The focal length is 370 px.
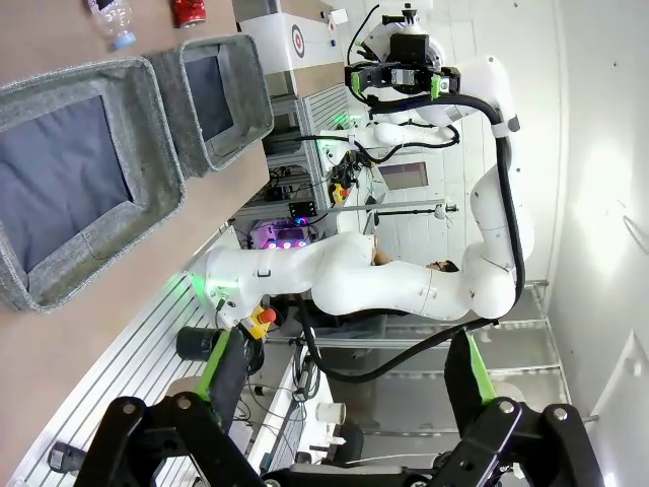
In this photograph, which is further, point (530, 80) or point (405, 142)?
point (530, 80)

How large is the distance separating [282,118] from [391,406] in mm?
2438

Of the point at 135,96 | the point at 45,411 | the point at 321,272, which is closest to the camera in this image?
the point at 45,411

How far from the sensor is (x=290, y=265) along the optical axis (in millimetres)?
840

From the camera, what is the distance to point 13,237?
29.3 cm

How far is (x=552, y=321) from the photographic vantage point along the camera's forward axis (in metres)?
3.169

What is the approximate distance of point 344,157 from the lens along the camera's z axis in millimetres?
2017

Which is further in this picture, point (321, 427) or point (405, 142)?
point (405, 142)

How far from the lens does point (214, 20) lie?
26.37 inches

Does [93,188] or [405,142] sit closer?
[93,188]

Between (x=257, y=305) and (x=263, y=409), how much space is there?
1.022ft

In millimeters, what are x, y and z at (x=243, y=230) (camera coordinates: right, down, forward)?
(-590, -124, 2523)

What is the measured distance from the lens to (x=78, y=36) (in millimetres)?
353

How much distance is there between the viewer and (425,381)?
3.034 m

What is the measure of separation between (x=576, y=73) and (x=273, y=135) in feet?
7.782

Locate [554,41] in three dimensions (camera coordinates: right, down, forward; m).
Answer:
(1.860, -1.710, 2.275)

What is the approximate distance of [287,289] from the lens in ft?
2.820

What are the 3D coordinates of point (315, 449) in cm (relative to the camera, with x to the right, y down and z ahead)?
(-4.7, 75.6, 124.1)

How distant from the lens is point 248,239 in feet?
8.451

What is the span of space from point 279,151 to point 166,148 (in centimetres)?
147.4

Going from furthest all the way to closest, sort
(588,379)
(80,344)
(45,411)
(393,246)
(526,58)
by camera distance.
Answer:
(393,246), (526,58), (588,379), (80,344), (45,411)

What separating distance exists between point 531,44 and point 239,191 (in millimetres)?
2895

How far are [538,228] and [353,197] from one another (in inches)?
84.44
